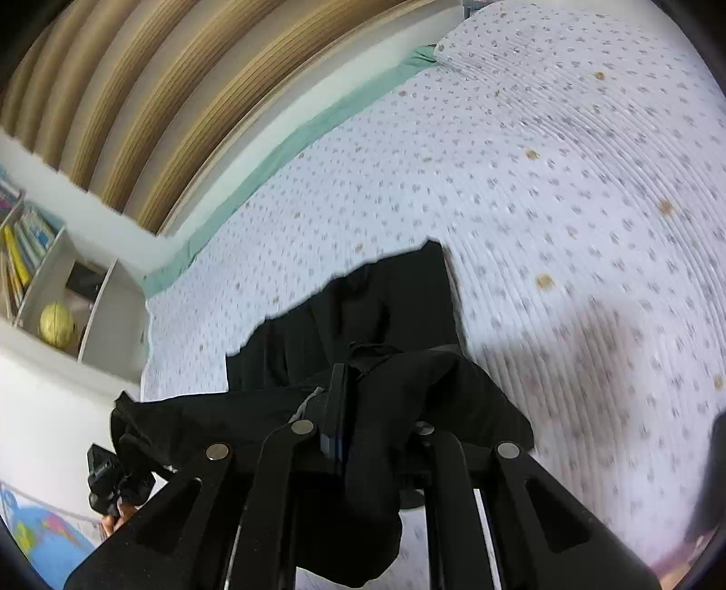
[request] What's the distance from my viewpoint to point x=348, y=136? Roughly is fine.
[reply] 0.62 m
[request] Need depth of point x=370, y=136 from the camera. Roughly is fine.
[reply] 0.57 m
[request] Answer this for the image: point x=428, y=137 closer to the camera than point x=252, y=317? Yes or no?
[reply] yes
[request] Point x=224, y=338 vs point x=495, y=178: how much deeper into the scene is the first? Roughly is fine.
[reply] 0.29 m
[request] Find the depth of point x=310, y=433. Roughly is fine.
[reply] 0.08 m
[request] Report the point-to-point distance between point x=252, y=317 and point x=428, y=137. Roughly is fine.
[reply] 0.53 m
